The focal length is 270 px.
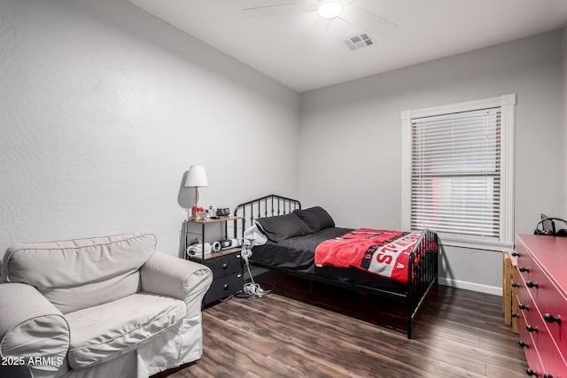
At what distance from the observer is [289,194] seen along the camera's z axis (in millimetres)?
4375

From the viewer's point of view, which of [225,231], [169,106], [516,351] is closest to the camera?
[516,351]

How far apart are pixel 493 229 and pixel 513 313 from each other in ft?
4.00

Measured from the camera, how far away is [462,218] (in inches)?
129

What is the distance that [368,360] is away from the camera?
189 cm

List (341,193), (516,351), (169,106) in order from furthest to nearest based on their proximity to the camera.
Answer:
(341,193) → (169,106) → (516,351)

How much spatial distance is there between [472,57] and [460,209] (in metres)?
1.78

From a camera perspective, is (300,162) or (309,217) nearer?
(309,217)

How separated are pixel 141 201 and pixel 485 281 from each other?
377 cm

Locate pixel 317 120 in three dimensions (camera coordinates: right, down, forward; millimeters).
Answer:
(550, -1101, 4410)

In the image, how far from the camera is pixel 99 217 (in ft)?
7.29

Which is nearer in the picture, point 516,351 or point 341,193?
point 516,351

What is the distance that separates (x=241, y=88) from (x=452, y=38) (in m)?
2.44

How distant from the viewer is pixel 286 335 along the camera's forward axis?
222 cm

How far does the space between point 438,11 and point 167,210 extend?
10.3 feet

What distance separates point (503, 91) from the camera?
9.82 ft

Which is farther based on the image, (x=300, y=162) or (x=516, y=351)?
(x=300, y=162)

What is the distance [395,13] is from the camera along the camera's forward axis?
2500 millimetres

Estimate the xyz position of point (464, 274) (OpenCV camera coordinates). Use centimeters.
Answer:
(214, 102, 323)

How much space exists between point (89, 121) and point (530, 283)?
3194mm

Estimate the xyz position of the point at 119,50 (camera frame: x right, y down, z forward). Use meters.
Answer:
(-1.41, -1.18, 2.34)

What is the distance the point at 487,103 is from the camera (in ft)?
10.1

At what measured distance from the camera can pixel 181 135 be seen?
9.26ft
